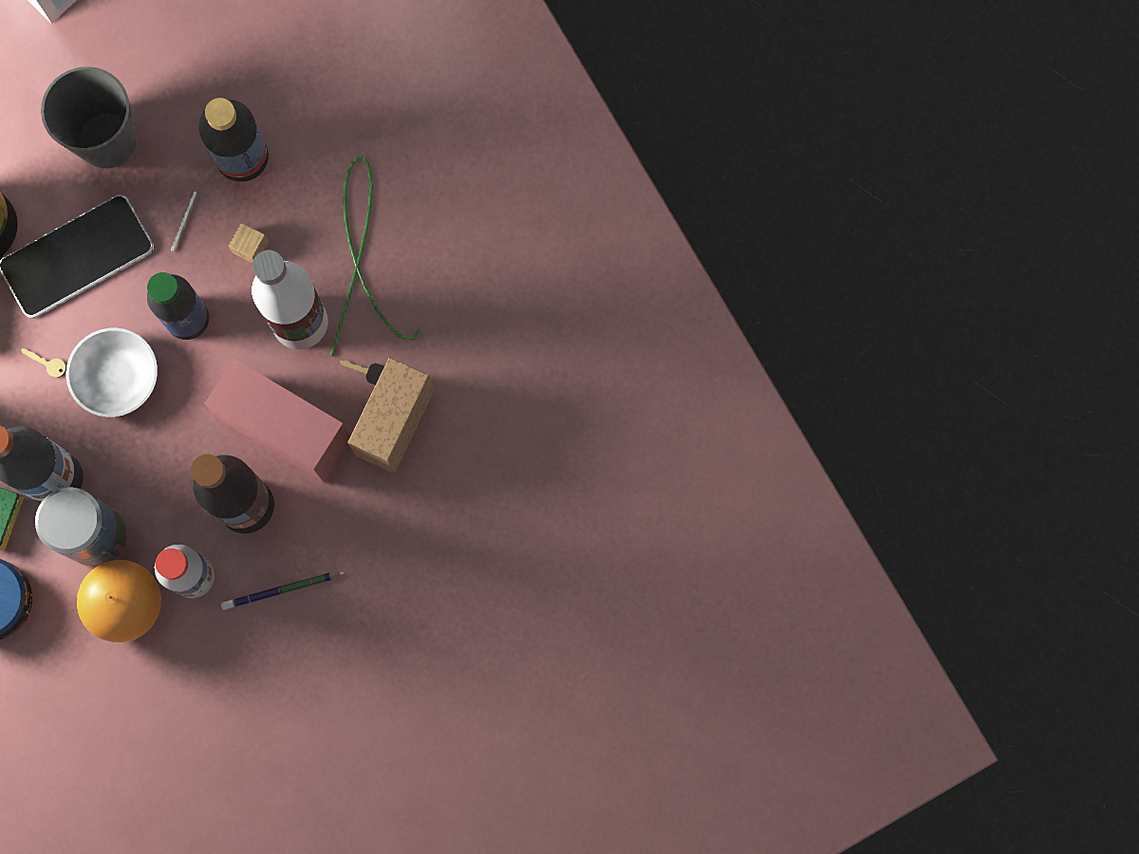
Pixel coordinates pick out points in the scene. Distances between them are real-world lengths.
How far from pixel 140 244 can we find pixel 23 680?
18.71 inches

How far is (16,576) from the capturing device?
6.672ft

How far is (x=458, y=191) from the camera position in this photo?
2.145 metres

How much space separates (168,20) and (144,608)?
65.5 centimetres

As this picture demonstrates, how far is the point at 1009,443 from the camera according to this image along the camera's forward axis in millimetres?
2818

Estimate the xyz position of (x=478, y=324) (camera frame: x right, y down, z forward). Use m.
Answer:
(-0.097, -0.109, 2.118)

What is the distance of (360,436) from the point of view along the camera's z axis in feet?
6.600

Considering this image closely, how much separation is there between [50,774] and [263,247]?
0.591 metres

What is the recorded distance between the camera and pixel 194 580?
6.509ft

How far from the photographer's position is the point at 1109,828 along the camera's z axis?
2.721m

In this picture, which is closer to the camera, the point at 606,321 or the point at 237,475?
the point at 237,475

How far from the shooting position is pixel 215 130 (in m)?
2.028

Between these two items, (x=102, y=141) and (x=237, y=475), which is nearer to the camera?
(x=237, y=475)

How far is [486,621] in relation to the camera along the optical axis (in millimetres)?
2061

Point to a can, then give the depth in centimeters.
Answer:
(81, 527), 195.5 centimeters

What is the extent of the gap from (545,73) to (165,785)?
857 millimetres

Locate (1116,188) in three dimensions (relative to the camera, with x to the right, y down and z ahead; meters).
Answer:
(0.795, -0.347, 2.887)
